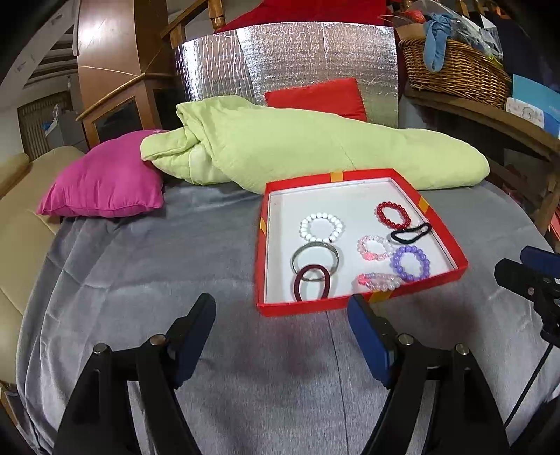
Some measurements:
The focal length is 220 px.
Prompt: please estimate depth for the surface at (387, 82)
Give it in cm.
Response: Approximately 68.6 centimeters

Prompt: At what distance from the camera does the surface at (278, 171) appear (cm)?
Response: Approximately 39.7 centimeters

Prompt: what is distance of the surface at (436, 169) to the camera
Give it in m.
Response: Approximately 0.360 meters

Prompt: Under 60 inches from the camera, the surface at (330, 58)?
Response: Yes

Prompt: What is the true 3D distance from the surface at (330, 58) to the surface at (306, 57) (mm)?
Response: Approximately 105 millimeters

